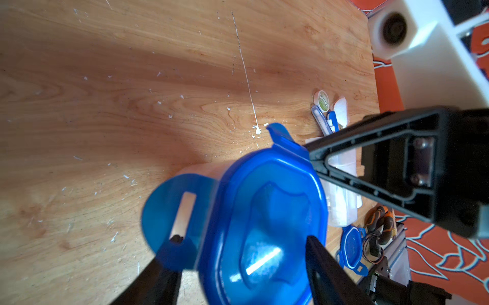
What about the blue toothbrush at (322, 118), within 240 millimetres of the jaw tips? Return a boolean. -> False
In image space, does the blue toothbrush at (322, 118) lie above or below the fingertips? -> Above
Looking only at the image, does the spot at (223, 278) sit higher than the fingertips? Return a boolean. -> False
